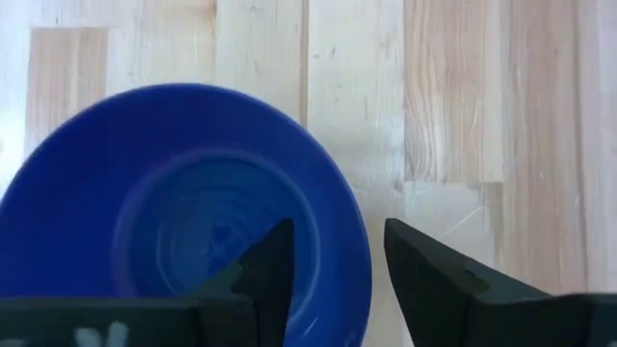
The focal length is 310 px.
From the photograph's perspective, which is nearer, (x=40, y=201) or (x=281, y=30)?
(x=40, y=201)

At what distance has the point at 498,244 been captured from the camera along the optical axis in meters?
0.135

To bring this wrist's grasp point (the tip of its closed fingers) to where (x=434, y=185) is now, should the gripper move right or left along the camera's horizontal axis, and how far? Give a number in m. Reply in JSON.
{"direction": "right", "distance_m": 0.044}

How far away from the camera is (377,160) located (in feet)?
0.457

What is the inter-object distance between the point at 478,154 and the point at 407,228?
6.6 cm

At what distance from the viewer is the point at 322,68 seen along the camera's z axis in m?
0.143

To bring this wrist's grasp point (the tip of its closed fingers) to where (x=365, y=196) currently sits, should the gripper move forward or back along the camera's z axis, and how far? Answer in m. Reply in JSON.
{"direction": "forward", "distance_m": 0.029}

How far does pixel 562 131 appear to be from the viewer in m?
0.137

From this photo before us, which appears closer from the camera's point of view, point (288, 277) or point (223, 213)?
point (288, 277)

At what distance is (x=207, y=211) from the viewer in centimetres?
13.5

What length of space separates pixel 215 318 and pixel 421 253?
0.179ft

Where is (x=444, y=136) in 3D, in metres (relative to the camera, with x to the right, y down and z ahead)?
(0.060, -0.018, 0.139)

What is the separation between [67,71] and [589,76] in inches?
9.45

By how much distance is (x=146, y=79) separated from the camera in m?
0.145

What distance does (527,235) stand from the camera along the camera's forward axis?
0.442 ft

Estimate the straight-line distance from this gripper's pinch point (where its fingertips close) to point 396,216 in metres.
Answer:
0.039

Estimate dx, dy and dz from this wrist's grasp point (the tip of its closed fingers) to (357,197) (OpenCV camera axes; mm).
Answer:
(10, -9, 29)

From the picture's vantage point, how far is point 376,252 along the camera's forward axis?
137 mm

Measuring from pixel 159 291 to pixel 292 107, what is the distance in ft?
0.326

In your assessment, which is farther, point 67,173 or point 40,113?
point 40,113

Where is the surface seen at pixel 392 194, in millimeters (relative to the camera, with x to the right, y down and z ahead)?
(37, 8, 138)

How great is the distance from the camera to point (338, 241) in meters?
0.119

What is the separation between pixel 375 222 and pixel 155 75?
12.1 centimetres

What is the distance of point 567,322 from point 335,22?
13.9 cm

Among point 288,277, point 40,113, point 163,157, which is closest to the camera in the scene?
point 288,277

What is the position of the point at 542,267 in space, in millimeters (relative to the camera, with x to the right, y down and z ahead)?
(100, 40, 134)

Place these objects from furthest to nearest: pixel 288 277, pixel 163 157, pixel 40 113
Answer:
pixel 40 113
pixel 163 157
pixel 288 277
